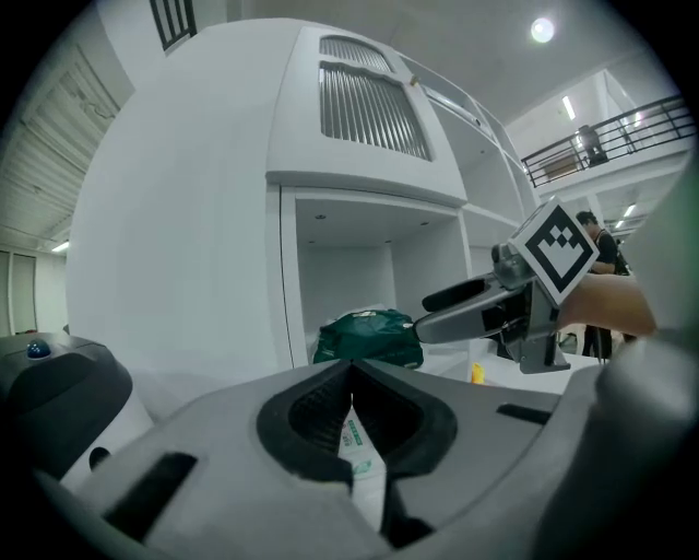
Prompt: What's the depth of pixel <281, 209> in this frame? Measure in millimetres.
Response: Approximately 154 millimetres.

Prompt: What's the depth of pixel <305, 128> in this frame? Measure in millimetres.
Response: Approximately 150 millimetres.

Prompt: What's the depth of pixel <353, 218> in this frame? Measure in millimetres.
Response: Approximately 233 millimetres.

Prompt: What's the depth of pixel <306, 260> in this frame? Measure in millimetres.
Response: Approximately 390 millimetres.

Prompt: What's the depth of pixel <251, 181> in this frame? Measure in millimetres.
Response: Approximately 357 millimetres.

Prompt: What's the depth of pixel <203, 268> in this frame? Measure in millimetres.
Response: Approximately 321 millimetres.

